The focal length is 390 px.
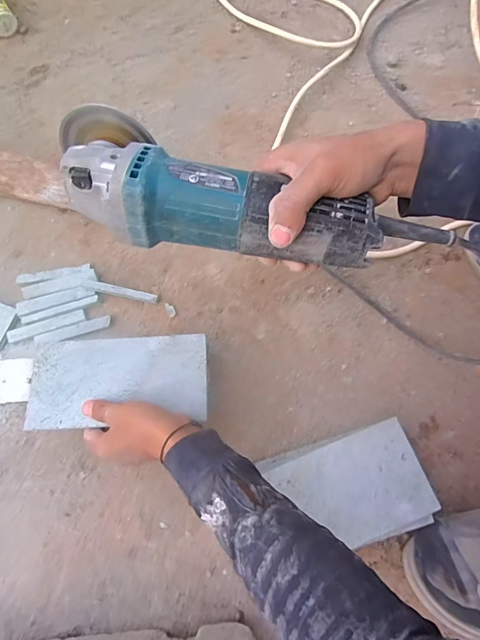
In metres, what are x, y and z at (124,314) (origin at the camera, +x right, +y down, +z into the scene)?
(-0.155, -0.009, 0.522)

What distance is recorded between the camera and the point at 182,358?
1.476 ft

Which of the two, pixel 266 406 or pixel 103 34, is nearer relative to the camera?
pixel 266 406

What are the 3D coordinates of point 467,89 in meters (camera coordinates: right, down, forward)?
(0.346, -0.352, 0.575)

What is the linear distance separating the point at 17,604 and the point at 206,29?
840 millimetres

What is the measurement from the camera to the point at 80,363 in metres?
0.46

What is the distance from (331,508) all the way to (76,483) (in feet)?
0.98

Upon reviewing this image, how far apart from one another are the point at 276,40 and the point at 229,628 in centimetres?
78.8

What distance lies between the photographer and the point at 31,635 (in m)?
0.44

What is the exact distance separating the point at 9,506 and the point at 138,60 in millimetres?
664

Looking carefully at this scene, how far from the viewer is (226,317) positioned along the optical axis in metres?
0.52

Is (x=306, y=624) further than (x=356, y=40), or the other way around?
(x=356, y=40)

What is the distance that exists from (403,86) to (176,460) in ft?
2.02

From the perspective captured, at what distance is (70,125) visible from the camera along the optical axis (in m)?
0.31

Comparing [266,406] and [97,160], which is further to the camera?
[266,406]

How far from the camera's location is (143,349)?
45.6 cm

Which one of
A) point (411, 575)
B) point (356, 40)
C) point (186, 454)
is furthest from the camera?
point (356, 40)

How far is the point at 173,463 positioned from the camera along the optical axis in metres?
0.35

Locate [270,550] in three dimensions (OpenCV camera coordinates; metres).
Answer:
(0.022, 0.170, 0.296)

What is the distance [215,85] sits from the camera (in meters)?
0.60

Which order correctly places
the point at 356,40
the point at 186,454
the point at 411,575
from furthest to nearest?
1. the point at 356,40
2. the point at 411,575
3. the point at 186,454

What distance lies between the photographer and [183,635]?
44.1 centimetres

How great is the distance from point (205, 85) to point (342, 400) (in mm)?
516
